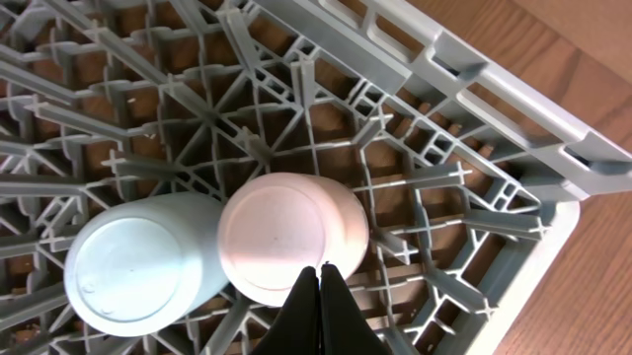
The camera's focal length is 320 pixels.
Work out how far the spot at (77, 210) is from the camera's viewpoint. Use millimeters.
Depth: 256 millimeters.
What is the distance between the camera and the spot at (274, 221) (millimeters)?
Roughly 137 millimeters from the viewpoint.
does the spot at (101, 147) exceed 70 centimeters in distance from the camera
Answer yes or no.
no
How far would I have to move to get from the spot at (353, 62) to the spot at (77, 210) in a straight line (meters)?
About 0.249 meters, straight-line.
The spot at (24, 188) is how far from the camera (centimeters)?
Maybe 20.3 centimeters.
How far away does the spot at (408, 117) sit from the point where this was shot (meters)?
That's 0.264 meters.
